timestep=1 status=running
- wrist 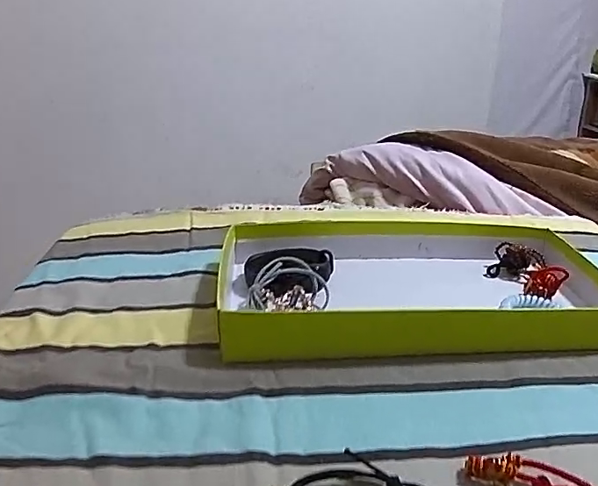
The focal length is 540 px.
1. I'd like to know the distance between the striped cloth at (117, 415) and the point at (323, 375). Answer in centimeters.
Best guess: 11.7cm.
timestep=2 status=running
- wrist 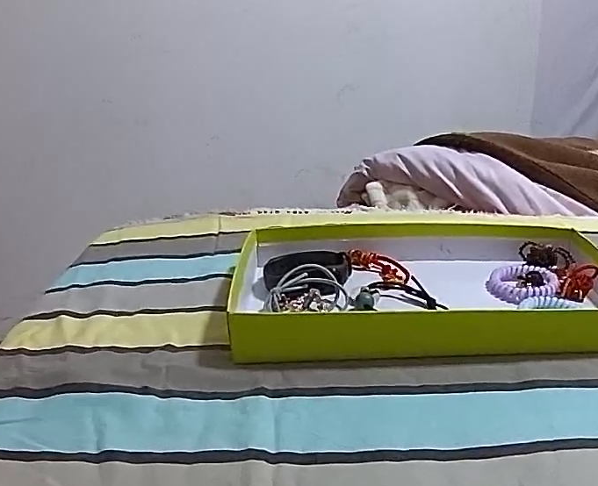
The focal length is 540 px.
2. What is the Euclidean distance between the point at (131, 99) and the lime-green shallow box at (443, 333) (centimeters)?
116.0cm or so.
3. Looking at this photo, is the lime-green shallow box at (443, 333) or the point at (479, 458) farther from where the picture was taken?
The lime-green shallow box at (443, 333) is the more distant one.
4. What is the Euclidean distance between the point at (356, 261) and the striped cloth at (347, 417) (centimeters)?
It's about 18.1cm.
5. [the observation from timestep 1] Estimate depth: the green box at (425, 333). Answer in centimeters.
About 30.7cm.
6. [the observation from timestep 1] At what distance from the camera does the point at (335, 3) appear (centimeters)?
The camera is 147.7cm from the point at (335, 3).
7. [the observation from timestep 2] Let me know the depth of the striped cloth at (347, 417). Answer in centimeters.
I'd estimate 26.6cm.
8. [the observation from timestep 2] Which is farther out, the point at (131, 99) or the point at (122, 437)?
The more distant is the point at (131, 99).
